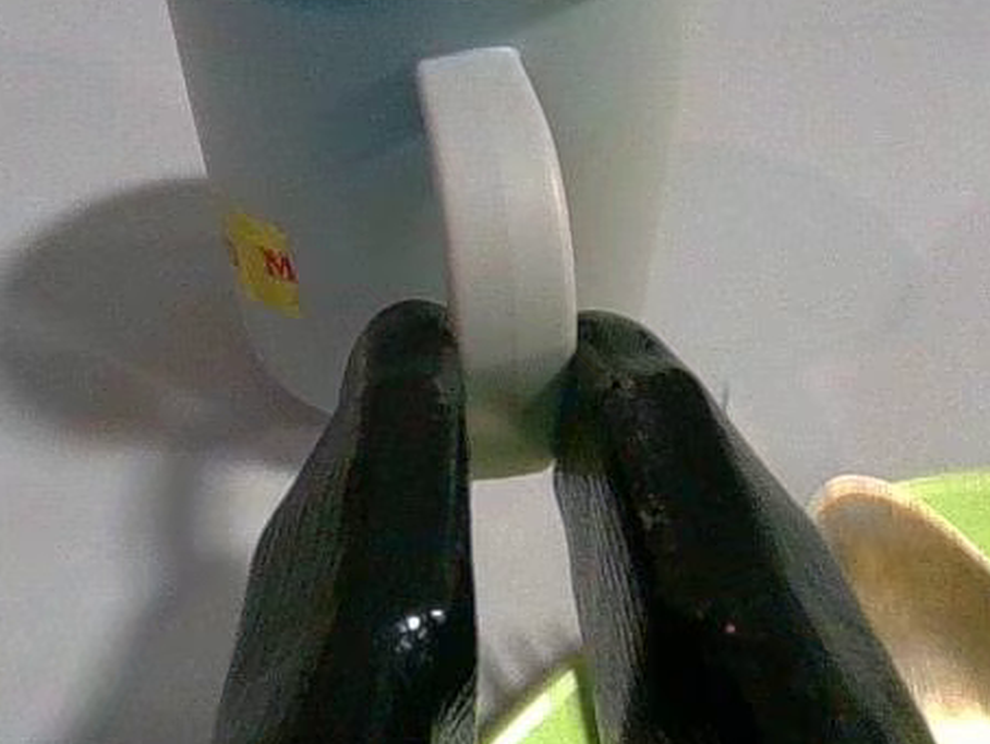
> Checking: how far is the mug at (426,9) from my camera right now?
About 10.3 centimetres.
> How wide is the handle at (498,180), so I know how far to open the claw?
About 1.2 centimetres.
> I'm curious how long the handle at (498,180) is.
About 4.8 centimetres.
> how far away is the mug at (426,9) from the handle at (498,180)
About 2.7 centimetres.
